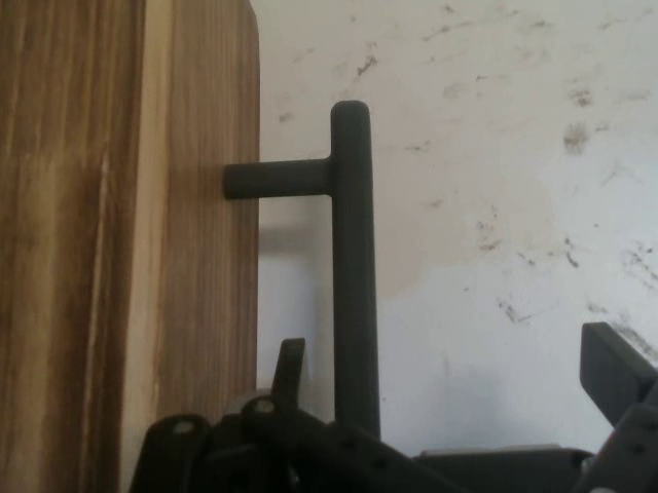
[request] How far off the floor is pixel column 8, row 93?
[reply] 14 cm
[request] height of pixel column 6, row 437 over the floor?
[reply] 14 cm
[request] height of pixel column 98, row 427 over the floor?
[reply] 13 cm
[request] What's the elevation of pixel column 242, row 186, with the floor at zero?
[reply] 7 cm
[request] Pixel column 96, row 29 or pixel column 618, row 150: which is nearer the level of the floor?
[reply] pixel column 618, row 150
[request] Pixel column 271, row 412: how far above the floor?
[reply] 16 cm
